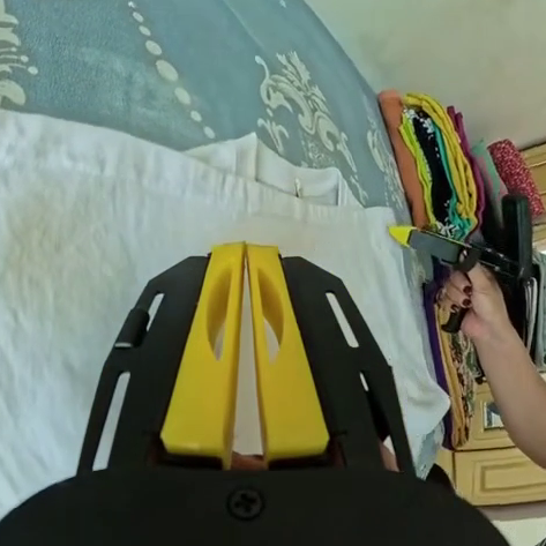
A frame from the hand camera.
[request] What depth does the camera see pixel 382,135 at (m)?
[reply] 0.921 metres
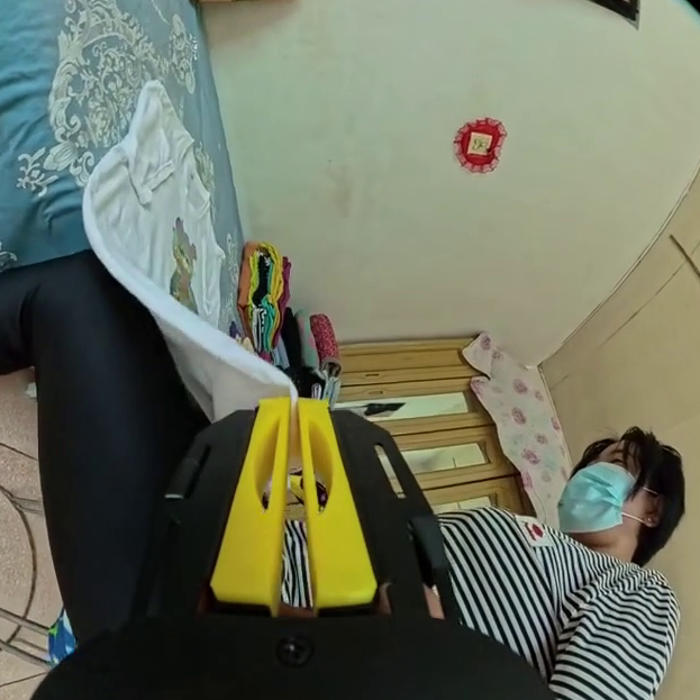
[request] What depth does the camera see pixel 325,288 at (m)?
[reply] 2.247 metres
